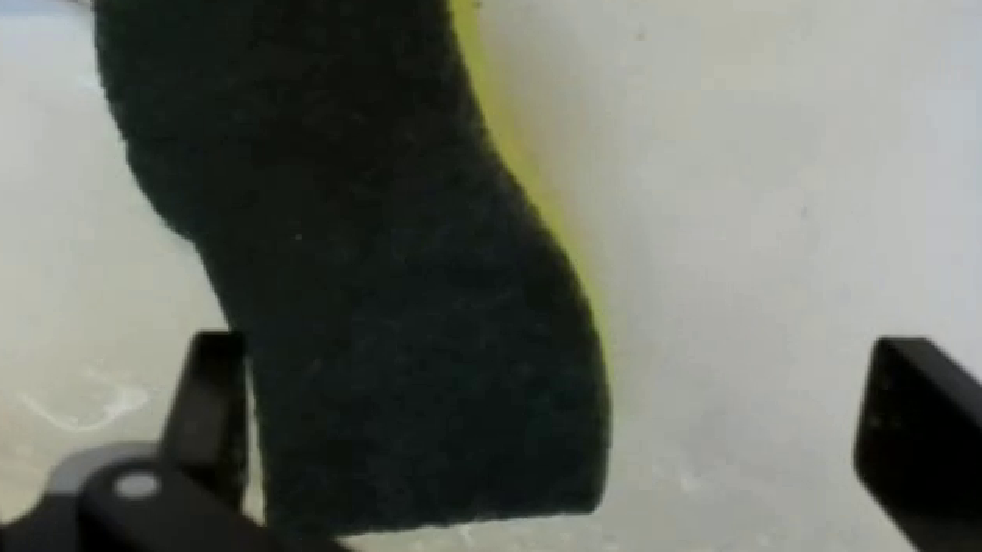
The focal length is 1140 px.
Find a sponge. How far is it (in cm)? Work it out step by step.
Position in the image: (289, 44)
Opposite edges: (210, 281), (524, 188)
Apparent span = √((524 - 210)² + (281 - 188)²) = 327 px
Physical span ≈ 6.1 cm
Distance from the camera = focal length × physical span / apparent span = 1140 × 6.1 / 327 = 21.3 cm
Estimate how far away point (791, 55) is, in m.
0.227
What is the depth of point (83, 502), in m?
0.112
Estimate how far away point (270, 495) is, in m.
0.225
